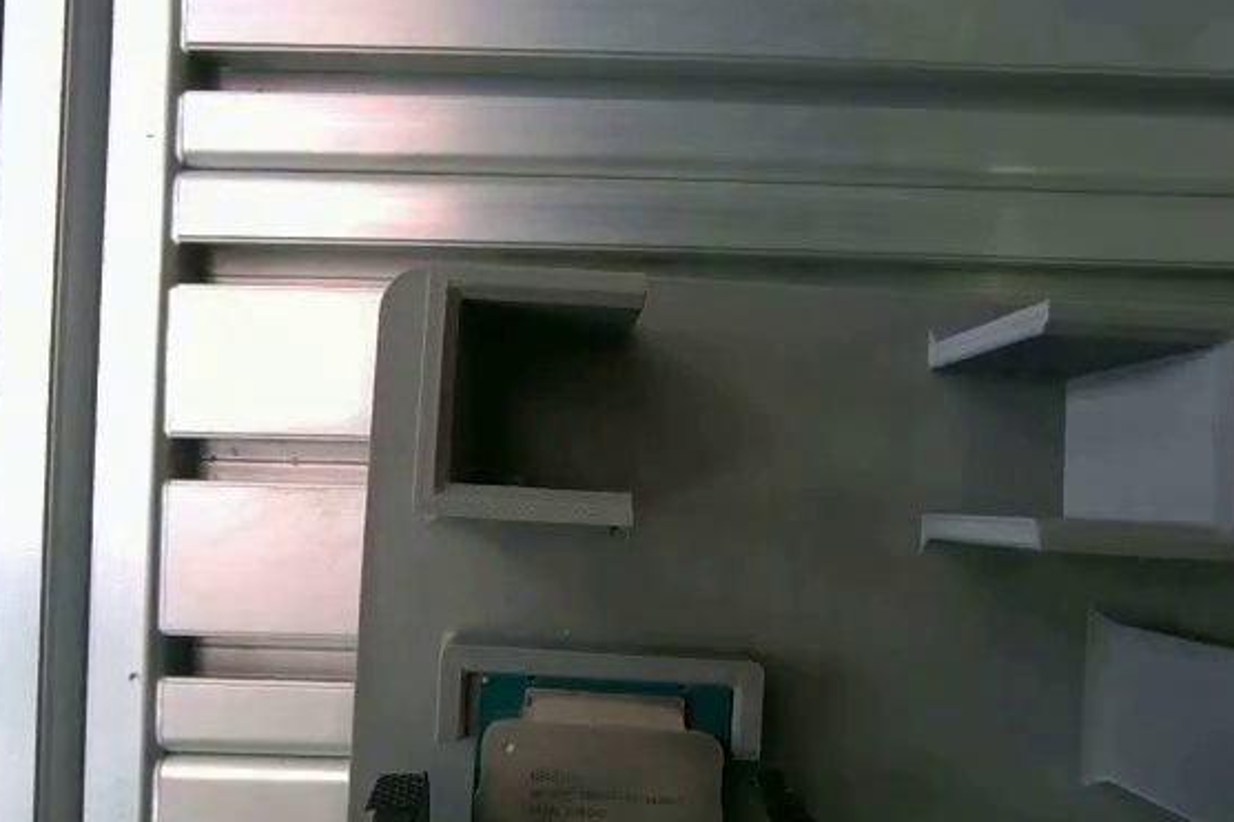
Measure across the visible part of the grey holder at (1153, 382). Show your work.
Actual size: about 3.6 cm
Edge pixels: (1082, 553), (1091, 316)
Size in the image = sqrt((1091 - 1082)^2 + (553 - 316)^2) = 237 px
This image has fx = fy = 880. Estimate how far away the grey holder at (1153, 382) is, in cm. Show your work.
Distance from the camera = focal length * actual size / size in the image = 880 * 3.6 / 237 = 13.4 cm
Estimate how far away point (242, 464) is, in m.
0.182
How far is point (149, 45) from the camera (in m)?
0.180
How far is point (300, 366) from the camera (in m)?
0.179
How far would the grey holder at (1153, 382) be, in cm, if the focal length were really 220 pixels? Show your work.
Distance from the camera = focal length * actual size / size in the image = 220 * 3.6 / 237 = 3.3 cm
